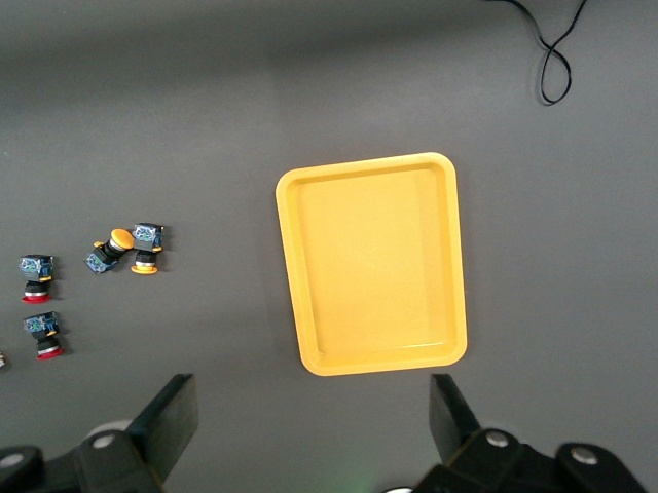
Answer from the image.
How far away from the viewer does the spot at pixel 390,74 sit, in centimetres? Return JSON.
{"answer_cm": 57.5}
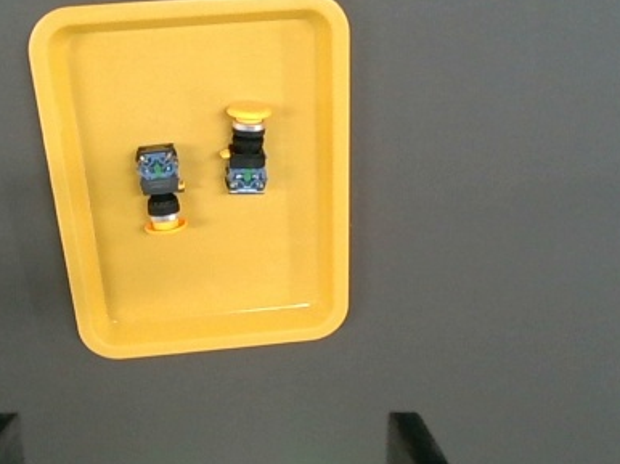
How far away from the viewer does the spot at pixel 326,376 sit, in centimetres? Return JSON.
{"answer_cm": 69.0}
